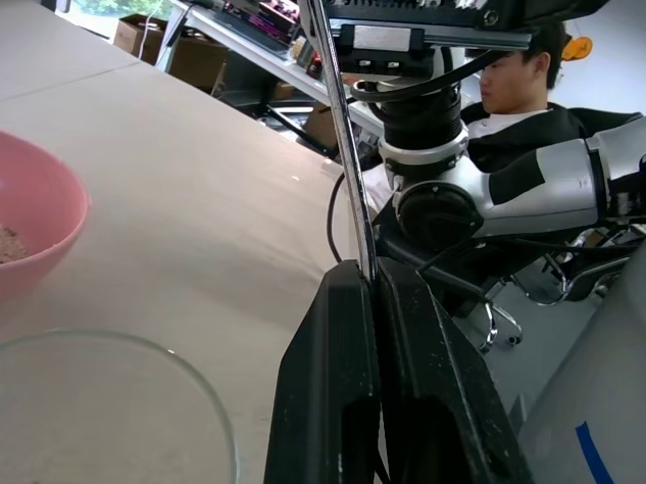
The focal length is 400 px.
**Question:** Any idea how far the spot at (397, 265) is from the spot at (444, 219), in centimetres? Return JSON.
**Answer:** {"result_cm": 25.7}

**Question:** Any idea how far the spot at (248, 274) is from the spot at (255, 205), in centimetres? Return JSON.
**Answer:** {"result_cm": 11.7}

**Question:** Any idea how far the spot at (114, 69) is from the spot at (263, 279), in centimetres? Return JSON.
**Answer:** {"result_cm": 40.9}

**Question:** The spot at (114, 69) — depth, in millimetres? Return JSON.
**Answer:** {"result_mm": 551}

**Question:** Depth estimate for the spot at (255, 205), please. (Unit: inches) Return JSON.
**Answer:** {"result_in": 17.4}

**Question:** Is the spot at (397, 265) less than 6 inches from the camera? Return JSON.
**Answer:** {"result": true}

